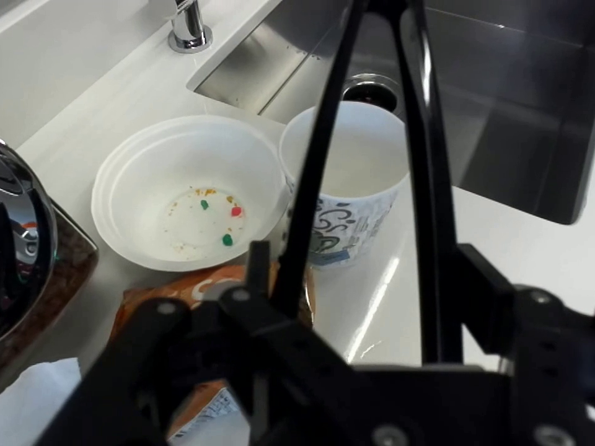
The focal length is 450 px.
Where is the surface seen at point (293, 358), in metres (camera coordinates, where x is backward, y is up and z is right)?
(-0.090, -0.027, -0.001)

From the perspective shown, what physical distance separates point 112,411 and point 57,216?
0.770ft

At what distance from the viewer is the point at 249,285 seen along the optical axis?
126 mm

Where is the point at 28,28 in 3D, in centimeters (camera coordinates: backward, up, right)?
(-41.2, 18.2, -25.1)

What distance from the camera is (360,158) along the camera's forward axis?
0.34 meters

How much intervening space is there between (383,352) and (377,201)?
0.403 feet

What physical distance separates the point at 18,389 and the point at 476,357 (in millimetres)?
293

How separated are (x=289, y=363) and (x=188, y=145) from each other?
0.34m

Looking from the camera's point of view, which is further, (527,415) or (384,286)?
(384,286)

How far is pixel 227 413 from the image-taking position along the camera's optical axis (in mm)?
310

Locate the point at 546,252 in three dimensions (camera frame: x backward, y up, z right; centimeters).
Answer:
(-38.6, -2.4, 20.4)

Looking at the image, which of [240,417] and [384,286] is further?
[384,286]

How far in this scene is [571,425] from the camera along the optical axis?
74mm

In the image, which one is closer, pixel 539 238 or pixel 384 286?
pixel 384 286

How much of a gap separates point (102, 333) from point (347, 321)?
0.19 metres

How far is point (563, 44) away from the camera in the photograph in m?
0.84

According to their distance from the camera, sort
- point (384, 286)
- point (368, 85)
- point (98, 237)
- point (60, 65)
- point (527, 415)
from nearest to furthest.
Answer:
point (527, 415) → point (384, 286) → point (98, 237) → point (60, 65) → point (368, 85)

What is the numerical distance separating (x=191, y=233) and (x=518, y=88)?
637 mm

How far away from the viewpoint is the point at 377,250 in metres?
0.39

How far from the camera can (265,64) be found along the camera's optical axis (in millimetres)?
659

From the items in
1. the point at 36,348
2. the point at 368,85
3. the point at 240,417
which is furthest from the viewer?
the point at 368,85

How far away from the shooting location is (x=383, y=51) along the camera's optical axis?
2.761 ft

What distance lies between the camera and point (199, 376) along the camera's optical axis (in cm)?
11.6
